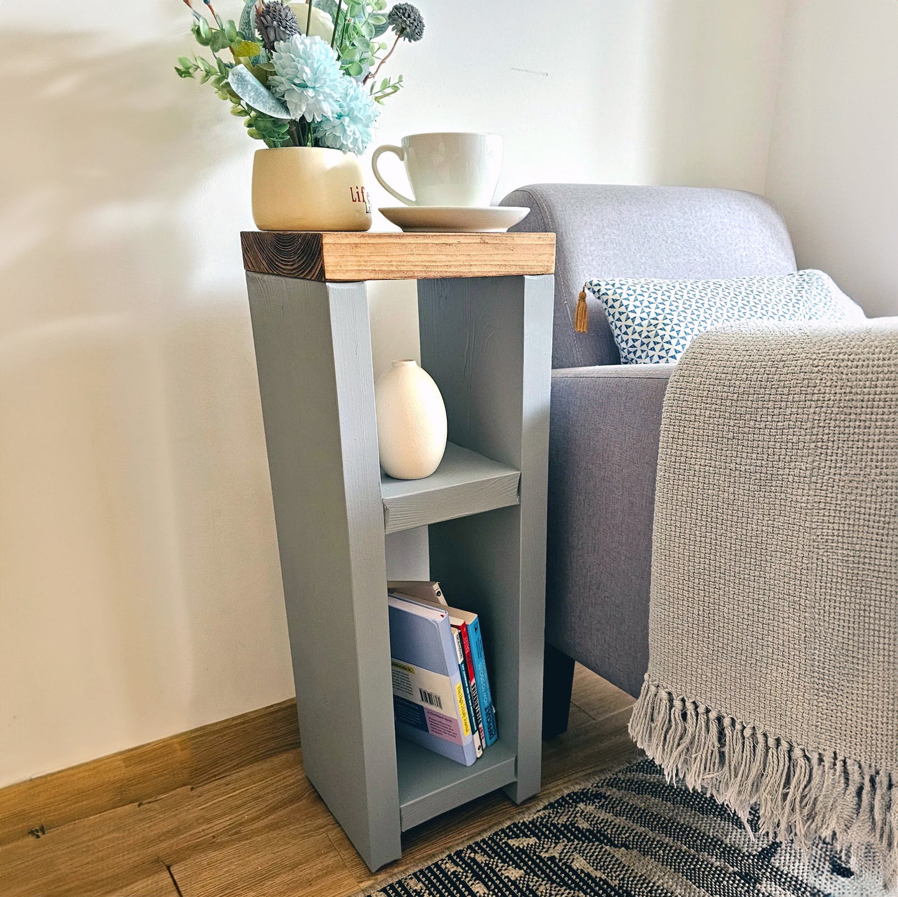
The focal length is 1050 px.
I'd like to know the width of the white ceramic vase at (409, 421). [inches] Approximately 2.9 inches.
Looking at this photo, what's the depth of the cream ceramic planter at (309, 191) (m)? Somewhere near 1.103 metres.
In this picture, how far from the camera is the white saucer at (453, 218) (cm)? The camera is 110.4 centimetres from the white saucer at (453, 218).
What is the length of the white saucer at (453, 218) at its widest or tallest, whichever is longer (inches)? My estimate is 6.1 inches.
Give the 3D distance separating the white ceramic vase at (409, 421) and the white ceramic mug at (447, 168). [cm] About 27.2 centimetres apart.
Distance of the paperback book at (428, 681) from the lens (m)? Roughly 1.242 metres from the viewpoint.
